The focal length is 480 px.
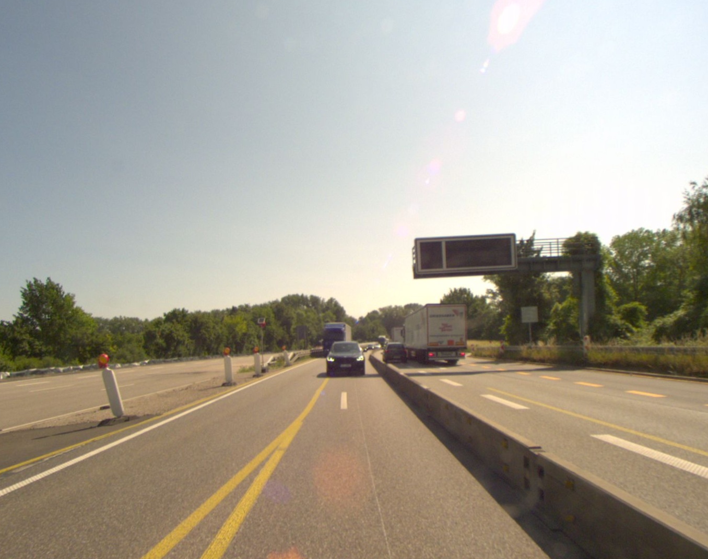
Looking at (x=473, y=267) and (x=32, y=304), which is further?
(x=32, y=304)

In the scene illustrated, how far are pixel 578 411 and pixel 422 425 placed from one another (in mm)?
3866

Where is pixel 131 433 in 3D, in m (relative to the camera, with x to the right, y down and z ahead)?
(-4.44, 3.08, 9.04)

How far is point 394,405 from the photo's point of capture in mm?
12112

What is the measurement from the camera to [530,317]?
102 feet

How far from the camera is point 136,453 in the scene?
728 centimetres

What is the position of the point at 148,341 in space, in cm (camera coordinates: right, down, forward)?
(-2970, 904, 6733)

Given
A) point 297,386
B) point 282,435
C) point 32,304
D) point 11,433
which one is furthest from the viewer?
point 32,304

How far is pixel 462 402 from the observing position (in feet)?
40.5

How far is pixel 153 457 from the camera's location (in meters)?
6.98

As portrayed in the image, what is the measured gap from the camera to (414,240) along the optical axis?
26.6 m

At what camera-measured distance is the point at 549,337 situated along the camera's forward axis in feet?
109

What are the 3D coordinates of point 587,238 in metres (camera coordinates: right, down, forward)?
(13.23, -2.19, 27.91)

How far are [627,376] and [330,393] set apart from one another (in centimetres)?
1204

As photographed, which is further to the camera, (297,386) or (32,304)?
(32,304)

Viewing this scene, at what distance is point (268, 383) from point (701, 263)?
25232 mm

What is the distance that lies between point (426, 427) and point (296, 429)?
8.31 feet

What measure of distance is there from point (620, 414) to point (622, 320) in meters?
24.7

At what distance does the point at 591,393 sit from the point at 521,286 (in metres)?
23.8

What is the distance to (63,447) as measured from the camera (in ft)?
27.0

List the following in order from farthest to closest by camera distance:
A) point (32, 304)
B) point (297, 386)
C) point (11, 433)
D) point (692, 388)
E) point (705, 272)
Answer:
point (32, 304)
point (705, 272)
point (297, 386)
point (692, 388)
point (11, 433)

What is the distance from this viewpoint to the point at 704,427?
8.31 meters

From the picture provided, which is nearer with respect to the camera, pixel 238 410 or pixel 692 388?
pixel 238 410
